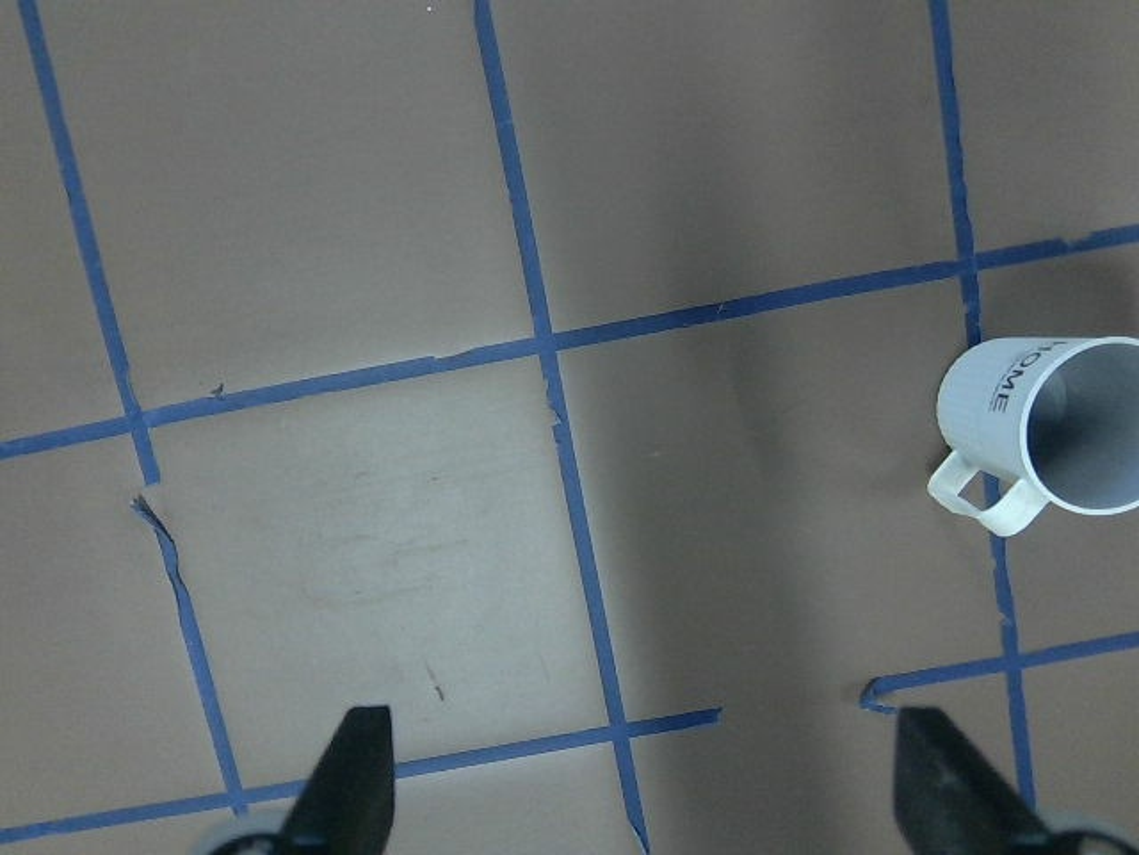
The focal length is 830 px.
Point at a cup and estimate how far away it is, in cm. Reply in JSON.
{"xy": [1018, 435], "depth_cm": 37.8}
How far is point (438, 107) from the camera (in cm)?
44.7
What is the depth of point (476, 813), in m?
0.51
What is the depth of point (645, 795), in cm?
50.7
